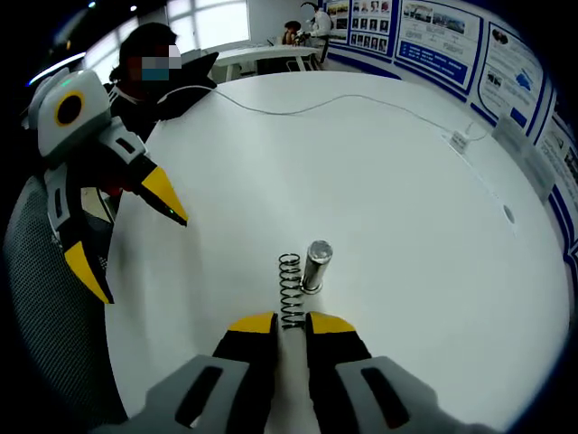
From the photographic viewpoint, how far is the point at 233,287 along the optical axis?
0.134 m

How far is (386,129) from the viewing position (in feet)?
0.867

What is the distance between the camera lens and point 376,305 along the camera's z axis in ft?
0.407

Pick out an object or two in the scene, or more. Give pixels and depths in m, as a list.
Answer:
- pin (316, 264): 0.085 m
- spring (291, 289): 0.133 m

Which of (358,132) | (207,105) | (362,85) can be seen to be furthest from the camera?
(362,85)

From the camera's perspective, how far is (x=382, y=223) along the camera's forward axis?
16.4 cm

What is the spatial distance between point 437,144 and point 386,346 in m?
0.344

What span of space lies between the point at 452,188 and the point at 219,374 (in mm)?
305

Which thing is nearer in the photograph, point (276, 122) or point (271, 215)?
point (271, 215)

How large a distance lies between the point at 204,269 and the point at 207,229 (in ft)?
0.129

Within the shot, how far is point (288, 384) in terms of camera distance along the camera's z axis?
94 mm

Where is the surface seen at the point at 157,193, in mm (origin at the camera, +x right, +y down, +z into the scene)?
(-93, -20, 107)

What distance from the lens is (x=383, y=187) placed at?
7.42 inches

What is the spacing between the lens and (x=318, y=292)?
5.19 inches

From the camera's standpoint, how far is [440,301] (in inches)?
4.68

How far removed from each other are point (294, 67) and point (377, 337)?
2.299 meters

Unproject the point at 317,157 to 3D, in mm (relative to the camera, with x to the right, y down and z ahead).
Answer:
(29, -77, 215)

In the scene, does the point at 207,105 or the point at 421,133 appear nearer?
the point at 421,133
